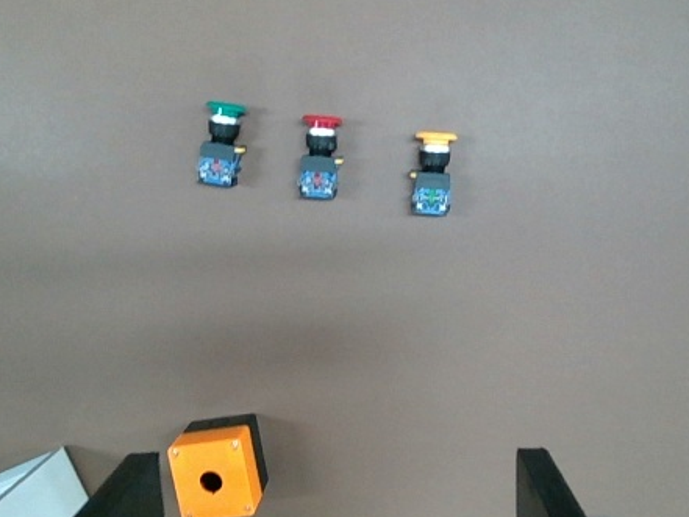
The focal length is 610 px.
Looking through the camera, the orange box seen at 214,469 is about 580 mm away.
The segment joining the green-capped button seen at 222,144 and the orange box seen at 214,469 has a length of 305 mm.
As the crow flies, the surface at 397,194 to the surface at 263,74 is 174 mm.
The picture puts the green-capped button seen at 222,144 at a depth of 571 mm.
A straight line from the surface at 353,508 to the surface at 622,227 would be 397 mm long.
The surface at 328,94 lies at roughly 579 mm from the camera.
